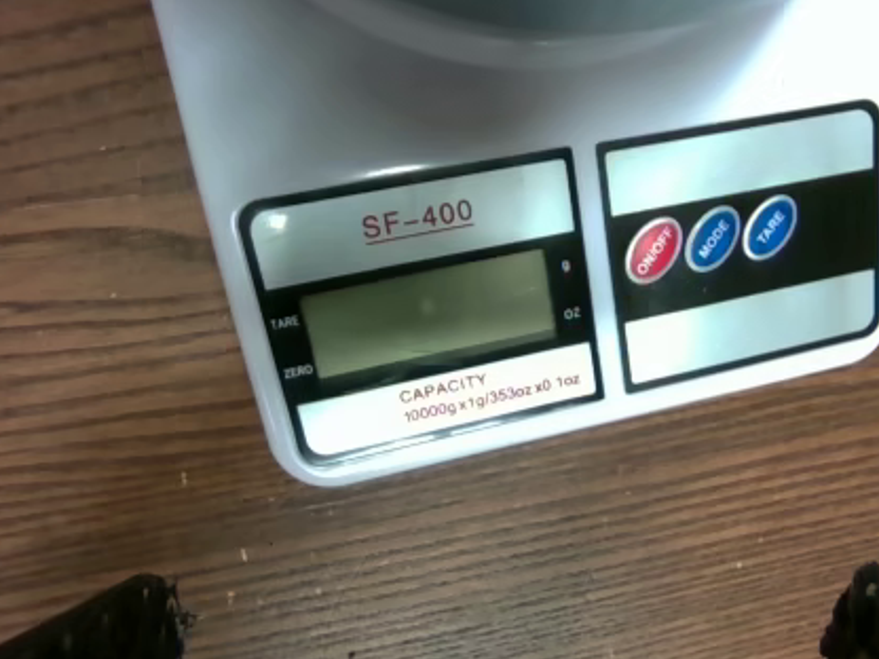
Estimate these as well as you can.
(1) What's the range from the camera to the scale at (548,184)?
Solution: About 144mm from the camera.
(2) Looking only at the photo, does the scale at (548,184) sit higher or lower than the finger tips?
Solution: The scale at (548,184) is higher in the photo.
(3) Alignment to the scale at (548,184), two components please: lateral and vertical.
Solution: 7mm to the right and 44mm up in the gripper's own frame.
